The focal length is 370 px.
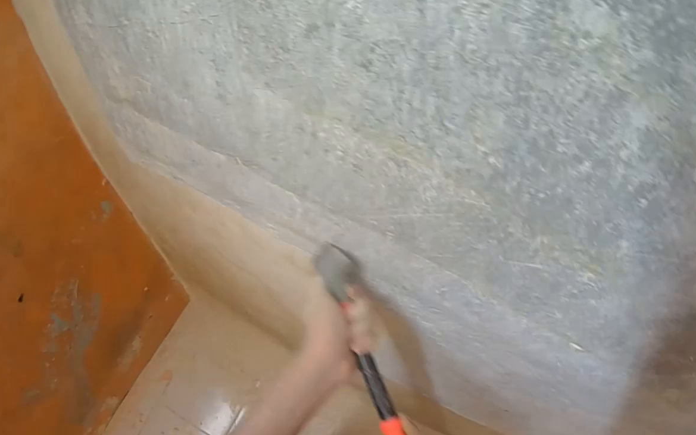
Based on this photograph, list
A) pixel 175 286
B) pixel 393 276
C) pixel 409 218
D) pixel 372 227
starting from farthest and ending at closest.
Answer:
pixel 175 286
pixel 393 276
pixel 372 227
pixel 409 218

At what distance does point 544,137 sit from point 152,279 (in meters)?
1.275

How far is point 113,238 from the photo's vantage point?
867 millimetres

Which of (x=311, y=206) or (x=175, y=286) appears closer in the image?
(x=311, y=206)

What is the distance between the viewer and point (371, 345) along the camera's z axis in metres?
0.380

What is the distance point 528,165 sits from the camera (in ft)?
0.618

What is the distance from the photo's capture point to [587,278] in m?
0.220

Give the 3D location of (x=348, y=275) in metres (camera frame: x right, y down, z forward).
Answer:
(0.000, 0.063, 0.395)

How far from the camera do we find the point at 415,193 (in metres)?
0.263

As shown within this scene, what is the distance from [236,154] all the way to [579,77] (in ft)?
1.020

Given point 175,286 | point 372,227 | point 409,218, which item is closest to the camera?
point 409,218

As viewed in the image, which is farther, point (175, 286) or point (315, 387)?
point (175, 286)

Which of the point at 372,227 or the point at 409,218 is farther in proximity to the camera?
the point at 372,227

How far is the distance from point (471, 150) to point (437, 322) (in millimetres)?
272

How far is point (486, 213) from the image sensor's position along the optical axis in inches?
9.37

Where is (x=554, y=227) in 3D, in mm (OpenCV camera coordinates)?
(131, 3, 208)

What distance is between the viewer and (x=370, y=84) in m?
0.208

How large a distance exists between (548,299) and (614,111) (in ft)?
0.597

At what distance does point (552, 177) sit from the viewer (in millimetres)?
184

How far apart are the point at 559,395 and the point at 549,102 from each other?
0.435m

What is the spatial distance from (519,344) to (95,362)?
1248 mm

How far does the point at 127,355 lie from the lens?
1136mm

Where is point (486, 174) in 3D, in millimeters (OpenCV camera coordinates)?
(84, -28, 212)
